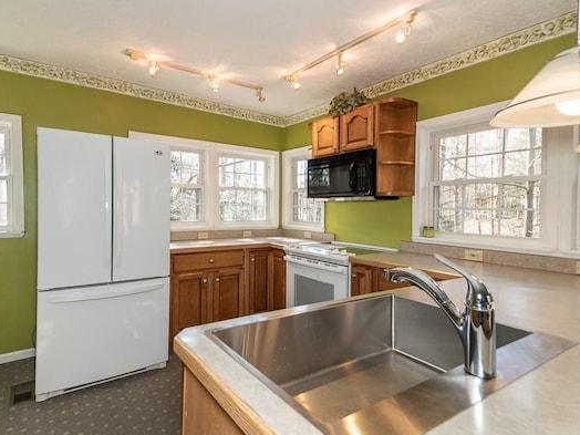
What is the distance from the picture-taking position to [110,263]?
226 cm

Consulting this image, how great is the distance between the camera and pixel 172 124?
10.9 ft

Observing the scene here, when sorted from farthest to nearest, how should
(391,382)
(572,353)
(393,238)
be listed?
1. (393,238)
2. (391,382)
3. (572,353)

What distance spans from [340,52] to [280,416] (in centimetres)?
245

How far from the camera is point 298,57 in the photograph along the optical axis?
255 cm

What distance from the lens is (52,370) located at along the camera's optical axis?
2.06 metres

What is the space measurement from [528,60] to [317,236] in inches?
94.5

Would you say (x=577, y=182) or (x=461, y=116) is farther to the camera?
(x=461, y=116)

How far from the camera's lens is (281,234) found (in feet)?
14.1

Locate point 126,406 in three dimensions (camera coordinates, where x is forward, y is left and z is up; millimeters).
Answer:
(2043, 1067, -1227)

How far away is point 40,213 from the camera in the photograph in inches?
78.4

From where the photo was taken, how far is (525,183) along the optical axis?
2.41m

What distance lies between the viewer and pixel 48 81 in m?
2.63

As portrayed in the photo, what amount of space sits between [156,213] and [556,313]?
239 cm

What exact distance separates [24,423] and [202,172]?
101 inches

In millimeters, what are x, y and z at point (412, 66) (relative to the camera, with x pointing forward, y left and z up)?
(2795, -1033, 1291)

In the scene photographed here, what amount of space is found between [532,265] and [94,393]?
10.1 ft

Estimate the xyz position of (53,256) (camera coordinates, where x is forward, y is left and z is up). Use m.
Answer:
(2.05, 1.59, -0.26)

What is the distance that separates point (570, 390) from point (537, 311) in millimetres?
663

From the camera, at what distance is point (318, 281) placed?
2878 millimetres

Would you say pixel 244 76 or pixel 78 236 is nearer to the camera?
pixel 78 236

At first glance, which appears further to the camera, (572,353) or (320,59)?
(320,59)

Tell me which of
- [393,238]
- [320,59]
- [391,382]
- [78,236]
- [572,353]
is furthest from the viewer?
[393,238]
